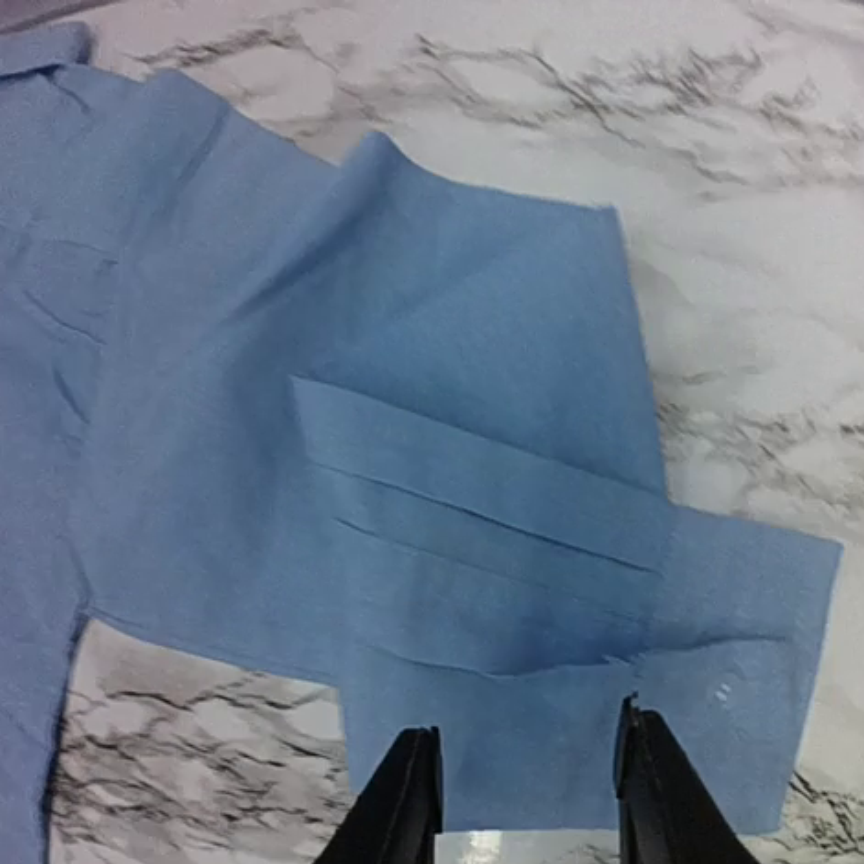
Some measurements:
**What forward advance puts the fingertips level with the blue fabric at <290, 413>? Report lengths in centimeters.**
Around 11.2 cm to go.

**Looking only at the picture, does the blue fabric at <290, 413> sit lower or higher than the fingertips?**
In the picture, the blue fabric at <290, 413> appears higher than the fingertips.

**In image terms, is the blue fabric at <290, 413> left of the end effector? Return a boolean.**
True

